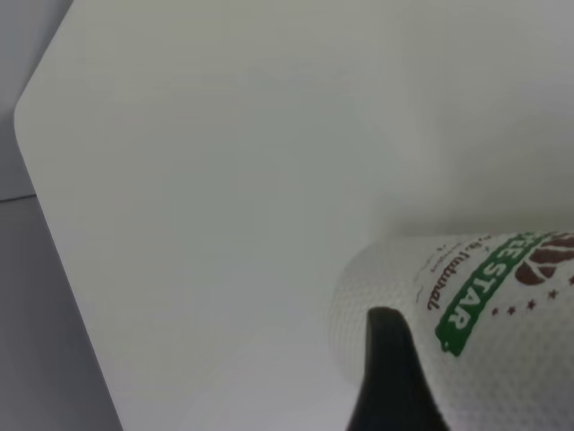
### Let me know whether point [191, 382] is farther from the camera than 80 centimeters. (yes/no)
No.

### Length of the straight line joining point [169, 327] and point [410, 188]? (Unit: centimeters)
22.8 centimeters.

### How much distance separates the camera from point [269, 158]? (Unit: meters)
0.283 meters.

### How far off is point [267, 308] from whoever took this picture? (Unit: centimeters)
31.0 centimeters.

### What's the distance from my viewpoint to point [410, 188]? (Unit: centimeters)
22.9 centimeters.

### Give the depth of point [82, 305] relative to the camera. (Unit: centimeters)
48.3 centimeters.

